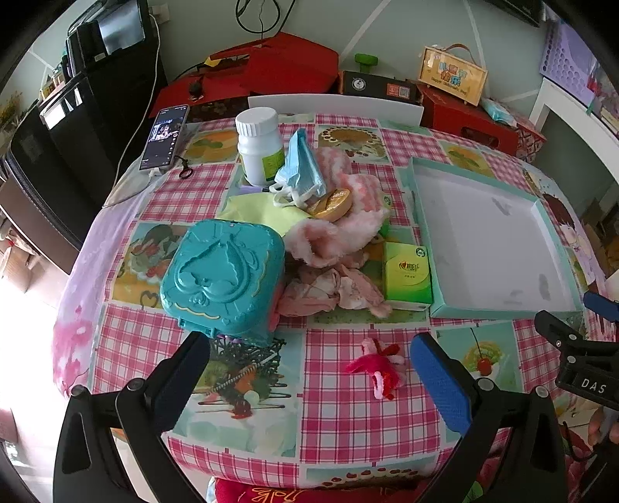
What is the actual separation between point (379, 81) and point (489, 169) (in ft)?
0.980

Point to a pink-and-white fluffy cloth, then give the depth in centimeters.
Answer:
[348,221], 21.4 centimeters

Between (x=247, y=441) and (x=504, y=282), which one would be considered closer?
(x=247, y=441)

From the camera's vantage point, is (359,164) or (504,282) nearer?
(504,282)

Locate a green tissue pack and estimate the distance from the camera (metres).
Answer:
(406, 273), 0.208 metres

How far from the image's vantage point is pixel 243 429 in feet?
0.522

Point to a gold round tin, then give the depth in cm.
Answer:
[331,201], 21.4 cm

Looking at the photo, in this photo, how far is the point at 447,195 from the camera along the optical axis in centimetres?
29.3

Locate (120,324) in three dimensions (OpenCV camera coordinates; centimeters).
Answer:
(-21.6, 6.6, 20.3)

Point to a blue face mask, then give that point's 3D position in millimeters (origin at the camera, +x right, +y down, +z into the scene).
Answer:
(306, 166), at (-2, -102, 228)

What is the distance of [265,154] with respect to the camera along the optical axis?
257mm

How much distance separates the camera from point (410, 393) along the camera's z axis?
17.3cm

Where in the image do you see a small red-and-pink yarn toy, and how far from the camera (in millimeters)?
[377,368], 168 millimeters

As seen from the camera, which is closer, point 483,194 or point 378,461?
point 378,461

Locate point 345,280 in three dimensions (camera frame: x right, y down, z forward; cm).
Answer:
(3.0, 1.1, 19.3)

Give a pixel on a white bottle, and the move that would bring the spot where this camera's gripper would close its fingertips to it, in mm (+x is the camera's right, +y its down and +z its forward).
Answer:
(259,145), offset (-56, -174, 115)

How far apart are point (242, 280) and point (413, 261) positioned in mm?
159

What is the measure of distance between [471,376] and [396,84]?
1.858ft

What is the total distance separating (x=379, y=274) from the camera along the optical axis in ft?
0.769

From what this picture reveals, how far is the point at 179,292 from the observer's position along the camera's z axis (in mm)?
137

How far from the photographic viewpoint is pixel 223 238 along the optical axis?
0.155 m

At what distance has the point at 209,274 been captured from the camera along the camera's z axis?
14.1cm

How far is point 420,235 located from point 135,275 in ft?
1.129
